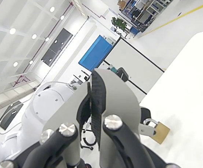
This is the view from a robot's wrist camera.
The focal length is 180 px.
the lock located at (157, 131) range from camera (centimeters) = 44
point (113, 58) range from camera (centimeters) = 221
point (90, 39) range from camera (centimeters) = 601
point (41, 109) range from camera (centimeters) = 40
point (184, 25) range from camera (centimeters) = 337
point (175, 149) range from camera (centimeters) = 38
